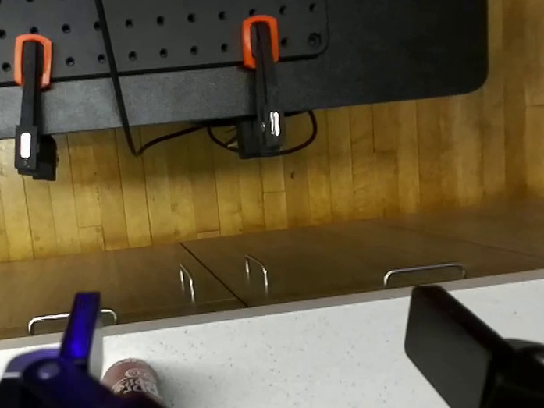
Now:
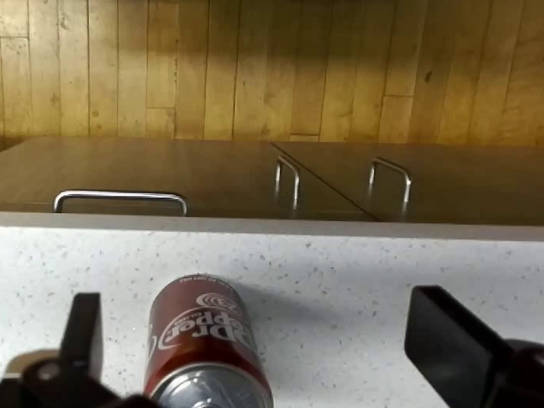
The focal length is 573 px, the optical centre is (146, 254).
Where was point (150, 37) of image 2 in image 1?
[73, 173]
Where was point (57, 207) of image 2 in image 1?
[30, 330]
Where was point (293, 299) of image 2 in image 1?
[185, 365]
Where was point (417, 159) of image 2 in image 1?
[288, 244]
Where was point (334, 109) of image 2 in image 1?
[227, 208]
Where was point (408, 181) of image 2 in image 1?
[265, 271]
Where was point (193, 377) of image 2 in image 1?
out of view
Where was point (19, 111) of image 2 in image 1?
out of view
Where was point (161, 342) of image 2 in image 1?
hidden
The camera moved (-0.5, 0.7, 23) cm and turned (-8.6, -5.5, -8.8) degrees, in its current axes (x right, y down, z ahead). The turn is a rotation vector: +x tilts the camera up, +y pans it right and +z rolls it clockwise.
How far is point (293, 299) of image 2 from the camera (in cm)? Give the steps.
Same point in image 1: (185, 365)
Lens distortion: small
Without the rotation = (185, 365) rotated by (8.6, 5.5, 8.8) degrees = (229, 287)
Disparity in x = 229 - 293 = -64 px
Pixels from centre = 229 - 146 = 83 px
Depth = (focal length * move right - pixels from centre * move ahead) / disparity = (573 * (-0.5) - 83 * 23) / (-64) = (-286.5 - 1909) / (-64) = -2195.5 / (-64) = 34.3 cm
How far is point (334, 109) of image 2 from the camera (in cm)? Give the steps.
Same point in image 1: (227, 208)
Lens distortion: small
Without the rotation = (227, 208) rotated by (8.6, 5.5, 8.8) degrees = (300, 136)
Disparity in x = 300 - 334 = -34 px
Pixels from centre = 300 - 146 = 154 px
Depth = (focal length * move right - pixels from centre * move ahead) / disparity = (573 * (-0.5) - 154 * 23) / (-34) = (-286.5 - 3542) / (-34) = -3828.5 / (-34) = 112.6 cm
